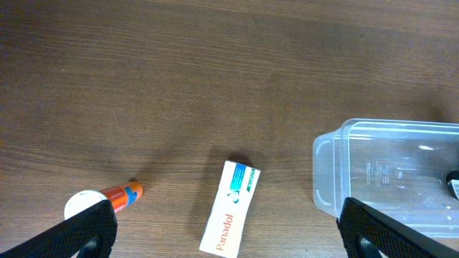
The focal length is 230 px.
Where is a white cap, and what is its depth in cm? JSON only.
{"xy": [88, 197], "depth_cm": 19.1}
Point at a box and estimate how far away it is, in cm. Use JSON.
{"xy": [220, 241], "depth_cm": 30.0}
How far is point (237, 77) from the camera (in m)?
0.367
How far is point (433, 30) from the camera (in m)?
0.426
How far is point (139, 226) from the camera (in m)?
0.318
